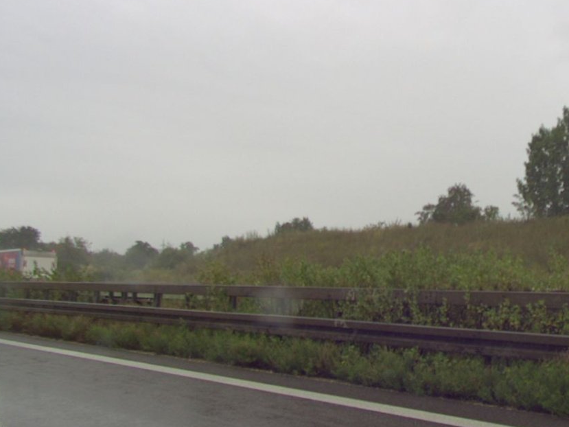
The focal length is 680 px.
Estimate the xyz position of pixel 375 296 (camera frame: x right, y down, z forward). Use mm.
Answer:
(1184, 1051, 8791)

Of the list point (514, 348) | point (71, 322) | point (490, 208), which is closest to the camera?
point (514, 348)

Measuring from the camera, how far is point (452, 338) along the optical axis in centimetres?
790

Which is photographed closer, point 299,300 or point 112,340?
point 299,300

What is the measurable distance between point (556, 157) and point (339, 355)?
166ft

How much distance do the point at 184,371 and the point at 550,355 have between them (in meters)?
6.88

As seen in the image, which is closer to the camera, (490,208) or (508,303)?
(508,303)

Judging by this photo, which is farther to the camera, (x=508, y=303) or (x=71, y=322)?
(x=71, y=322)

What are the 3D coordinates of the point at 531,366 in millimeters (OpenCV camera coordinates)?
(2911, 1745, 7660)

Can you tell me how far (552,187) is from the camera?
5348 cm

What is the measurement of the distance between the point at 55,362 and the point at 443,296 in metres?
7.00

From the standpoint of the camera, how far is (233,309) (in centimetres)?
1177

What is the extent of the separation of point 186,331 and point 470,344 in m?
6.07

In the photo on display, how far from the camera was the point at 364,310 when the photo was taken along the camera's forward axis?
372 inches

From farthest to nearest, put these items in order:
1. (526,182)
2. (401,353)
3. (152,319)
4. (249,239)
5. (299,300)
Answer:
(249,239) → (526,182) → (152,319) → (299,300) → (401,353)

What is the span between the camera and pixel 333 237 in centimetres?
5624

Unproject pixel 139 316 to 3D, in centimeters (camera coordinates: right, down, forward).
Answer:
(-275, 195, 1393)

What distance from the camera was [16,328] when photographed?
18.3 m

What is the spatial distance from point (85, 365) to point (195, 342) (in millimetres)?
1721

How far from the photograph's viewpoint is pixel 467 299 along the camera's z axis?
791 cm

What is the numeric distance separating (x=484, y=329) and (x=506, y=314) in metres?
0.44

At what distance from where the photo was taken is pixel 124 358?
1333cm

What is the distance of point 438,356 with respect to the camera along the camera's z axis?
8.18 meters
